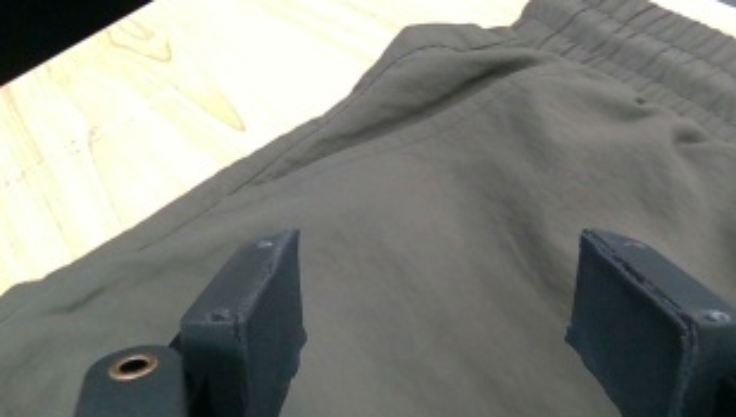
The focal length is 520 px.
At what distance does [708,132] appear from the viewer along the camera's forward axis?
0.186 meters

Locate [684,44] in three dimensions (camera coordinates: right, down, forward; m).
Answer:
(0.134, -0.069, 0.213)

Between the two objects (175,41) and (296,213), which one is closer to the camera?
(296,213)

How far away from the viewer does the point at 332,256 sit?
185 mm

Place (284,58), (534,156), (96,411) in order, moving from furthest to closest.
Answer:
1. (284,58)
2. (534,156)
3. (96,411)

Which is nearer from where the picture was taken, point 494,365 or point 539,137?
point 494,365

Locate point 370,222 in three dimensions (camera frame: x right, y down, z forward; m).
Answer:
(0.001, 0.005, 0.190)

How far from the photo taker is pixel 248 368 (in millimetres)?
72

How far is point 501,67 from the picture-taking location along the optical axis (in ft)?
0.661

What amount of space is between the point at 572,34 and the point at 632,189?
8.6cm

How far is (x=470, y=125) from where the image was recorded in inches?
8.03

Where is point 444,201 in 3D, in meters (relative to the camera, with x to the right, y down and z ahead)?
(0.028, -0.002, 0.190)

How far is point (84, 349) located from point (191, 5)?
19.9 cm

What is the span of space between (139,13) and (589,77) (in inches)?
9.54

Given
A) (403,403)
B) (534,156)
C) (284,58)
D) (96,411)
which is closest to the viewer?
(96,411)

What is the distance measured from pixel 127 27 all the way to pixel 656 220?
279mm

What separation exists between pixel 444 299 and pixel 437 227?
0.028m

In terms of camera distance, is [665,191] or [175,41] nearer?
[665,191]

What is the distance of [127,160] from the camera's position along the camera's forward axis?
23.3 cm

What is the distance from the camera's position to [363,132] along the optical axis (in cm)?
21.0

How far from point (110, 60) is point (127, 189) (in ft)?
0.307

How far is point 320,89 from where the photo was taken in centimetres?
23.8

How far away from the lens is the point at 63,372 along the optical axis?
0.171m
